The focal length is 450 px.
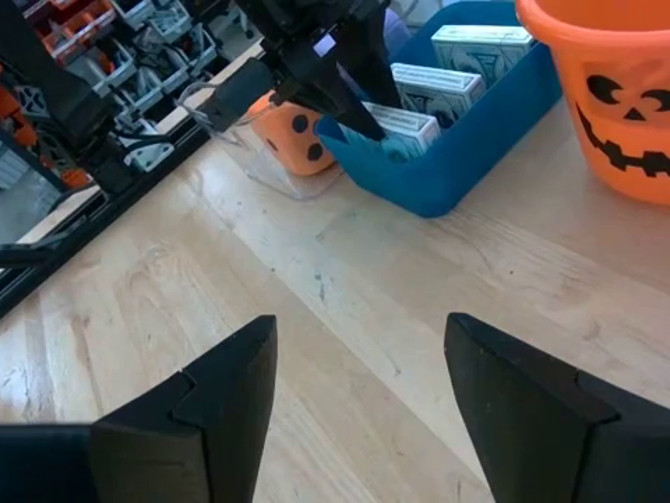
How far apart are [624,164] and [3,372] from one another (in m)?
0.61

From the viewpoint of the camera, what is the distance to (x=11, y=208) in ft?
10.36

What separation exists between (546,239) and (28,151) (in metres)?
2.67

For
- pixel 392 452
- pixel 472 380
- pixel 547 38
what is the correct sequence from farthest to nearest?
pixel 392 452, pixel 547 38, pixel 472 380

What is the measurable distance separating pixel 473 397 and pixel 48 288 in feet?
2.03

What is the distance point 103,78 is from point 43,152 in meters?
1.67

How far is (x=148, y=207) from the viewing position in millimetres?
581

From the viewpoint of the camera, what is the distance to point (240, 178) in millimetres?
521

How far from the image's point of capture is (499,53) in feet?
1.15

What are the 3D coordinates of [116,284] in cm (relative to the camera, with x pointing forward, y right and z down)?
(49.6, -24.6, 3.7)

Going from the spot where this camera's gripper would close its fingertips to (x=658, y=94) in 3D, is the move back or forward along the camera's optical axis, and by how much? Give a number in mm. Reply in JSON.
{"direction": "forward", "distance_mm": 95}

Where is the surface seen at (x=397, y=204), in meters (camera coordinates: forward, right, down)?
(0.380, 0.051, -0.039)

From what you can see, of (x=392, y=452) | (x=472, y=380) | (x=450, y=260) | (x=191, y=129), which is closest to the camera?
(x=472, y=380)

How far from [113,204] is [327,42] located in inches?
16.26

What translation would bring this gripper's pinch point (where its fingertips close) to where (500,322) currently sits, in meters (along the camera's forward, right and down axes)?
(0.168, 0.094, 0.023)

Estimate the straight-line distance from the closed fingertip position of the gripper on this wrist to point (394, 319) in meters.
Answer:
0.21

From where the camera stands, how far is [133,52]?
1993 mm

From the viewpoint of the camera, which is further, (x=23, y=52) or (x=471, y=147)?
(x=23, y=52)

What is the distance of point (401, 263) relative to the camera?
0.34 m

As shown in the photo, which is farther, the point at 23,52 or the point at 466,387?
the point at 23,52

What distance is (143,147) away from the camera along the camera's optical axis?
61.9 centimetres

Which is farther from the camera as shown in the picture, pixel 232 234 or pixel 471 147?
pixel 232 234

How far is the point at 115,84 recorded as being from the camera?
6.469 feet

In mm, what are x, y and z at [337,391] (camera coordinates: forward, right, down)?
(295, 1, 92)

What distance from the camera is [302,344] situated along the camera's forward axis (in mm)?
331

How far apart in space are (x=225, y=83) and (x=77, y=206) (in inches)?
19.91

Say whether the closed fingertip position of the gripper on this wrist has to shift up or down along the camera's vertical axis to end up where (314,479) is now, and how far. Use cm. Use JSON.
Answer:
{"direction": "down", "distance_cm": 11.5}
